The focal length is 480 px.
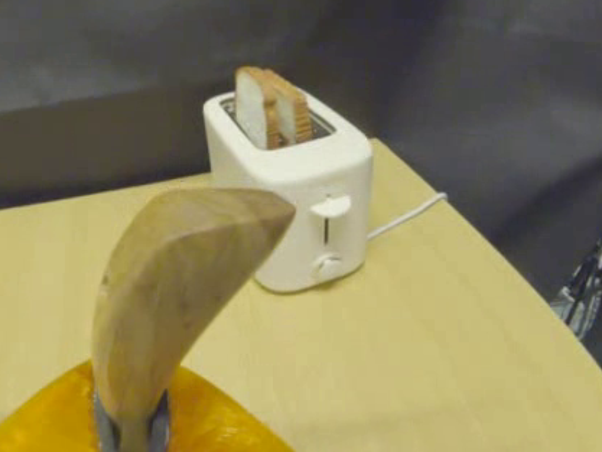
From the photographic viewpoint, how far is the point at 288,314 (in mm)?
446

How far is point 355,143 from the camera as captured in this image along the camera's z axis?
0.405 m

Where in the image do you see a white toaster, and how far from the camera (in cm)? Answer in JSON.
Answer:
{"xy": [293, 184], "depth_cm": 37.8}

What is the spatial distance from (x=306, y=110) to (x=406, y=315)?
0.770ft

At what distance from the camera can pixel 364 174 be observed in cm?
40.4

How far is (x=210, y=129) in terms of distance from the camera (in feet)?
1.592

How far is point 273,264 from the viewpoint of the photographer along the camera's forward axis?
1.419 feet

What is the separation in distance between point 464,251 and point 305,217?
0.214 m

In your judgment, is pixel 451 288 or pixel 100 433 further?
pixel 451 288

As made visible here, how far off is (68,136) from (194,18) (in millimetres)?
244

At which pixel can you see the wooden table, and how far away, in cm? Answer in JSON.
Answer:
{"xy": [452, 376], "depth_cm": 38.2}

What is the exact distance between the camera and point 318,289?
1.546 feet

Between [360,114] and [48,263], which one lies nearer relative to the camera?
[48,263]

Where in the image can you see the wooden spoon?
(171,277)

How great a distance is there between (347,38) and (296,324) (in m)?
0.377

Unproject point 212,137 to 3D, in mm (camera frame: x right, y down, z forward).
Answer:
(-89, -104, 480)

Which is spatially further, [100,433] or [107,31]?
[107,31]

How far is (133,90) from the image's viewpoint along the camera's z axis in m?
0.525

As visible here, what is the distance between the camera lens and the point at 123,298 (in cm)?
8.8

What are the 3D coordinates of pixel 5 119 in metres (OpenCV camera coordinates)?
(-0.373, -0.159, 0.509)
